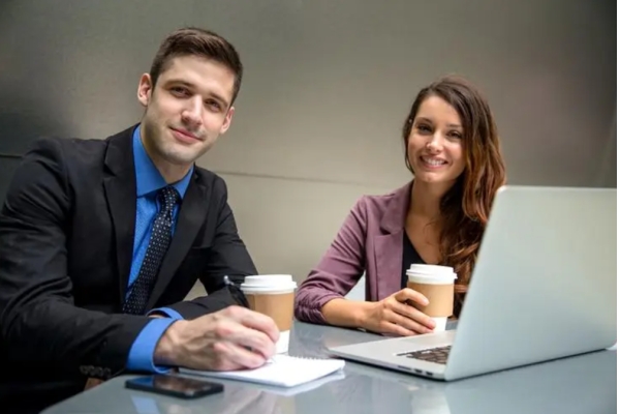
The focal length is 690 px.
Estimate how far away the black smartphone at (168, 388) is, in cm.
84.8
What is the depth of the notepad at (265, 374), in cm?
94.6
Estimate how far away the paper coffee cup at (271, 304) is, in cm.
108.5
